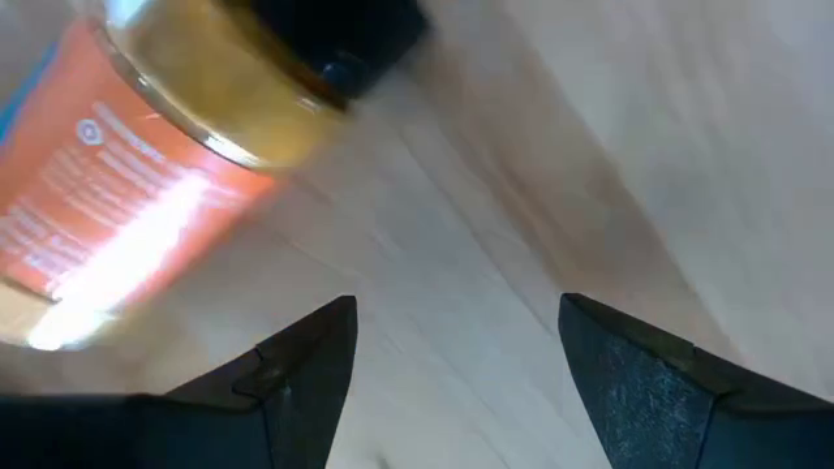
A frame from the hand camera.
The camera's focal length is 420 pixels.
how much distance between gripper fingers and the black lid
(in cm) -> 7.1
